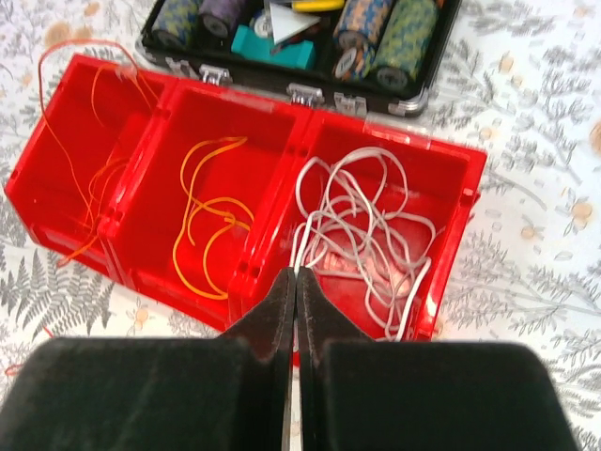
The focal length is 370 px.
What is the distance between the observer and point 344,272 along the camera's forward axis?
0.31 metres

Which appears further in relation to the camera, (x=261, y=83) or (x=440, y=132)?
(x=261, y=83)

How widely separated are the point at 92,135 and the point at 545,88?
41.9 centimetres

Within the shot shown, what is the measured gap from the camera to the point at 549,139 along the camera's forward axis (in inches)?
11.69

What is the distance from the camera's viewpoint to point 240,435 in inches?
1.51

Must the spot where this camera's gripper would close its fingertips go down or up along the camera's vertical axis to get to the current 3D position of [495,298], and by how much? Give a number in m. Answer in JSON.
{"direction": "down", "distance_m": 0.033}

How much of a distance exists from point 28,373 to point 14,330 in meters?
0.45

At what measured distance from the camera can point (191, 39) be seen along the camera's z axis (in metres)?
0.37

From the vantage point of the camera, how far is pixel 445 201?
289 mm

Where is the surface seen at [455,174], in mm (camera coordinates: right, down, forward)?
(104, -37, 246)

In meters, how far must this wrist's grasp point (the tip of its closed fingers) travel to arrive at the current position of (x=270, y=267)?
0.11

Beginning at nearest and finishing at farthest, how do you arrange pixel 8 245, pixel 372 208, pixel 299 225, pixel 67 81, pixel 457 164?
pixel 457 164
pixel 299 225
pixel 372 208
pixel 67 81
pixel 8 245

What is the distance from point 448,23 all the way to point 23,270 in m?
0.48

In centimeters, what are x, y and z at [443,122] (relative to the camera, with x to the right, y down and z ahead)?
(12.5, -9.3, 32.0)

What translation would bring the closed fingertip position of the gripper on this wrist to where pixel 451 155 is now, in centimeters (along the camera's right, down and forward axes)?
(9.7, -6.6, 8.5)

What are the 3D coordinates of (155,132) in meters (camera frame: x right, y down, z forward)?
(-0.115, -0.077, 0.291)

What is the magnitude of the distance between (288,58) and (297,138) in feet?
0.40

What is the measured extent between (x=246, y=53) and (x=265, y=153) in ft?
0.32

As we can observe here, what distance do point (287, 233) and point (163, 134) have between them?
12.9 centimetres

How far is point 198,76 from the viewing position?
37.5 centimetres

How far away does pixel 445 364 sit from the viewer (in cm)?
3.3

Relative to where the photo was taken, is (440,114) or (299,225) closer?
(299,225)

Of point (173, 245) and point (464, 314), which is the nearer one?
point (464, 314)

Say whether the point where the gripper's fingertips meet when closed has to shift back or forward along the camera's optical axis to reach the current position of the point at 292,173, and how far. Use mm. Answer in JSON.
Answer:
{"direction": "forward", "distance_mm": 107}

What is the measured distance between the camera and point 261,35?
0.36m

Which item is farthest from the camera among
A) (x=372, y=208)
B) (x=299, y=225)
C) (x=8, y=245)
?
(x=8, y=245)

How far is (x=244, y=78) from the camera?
0.35 meters
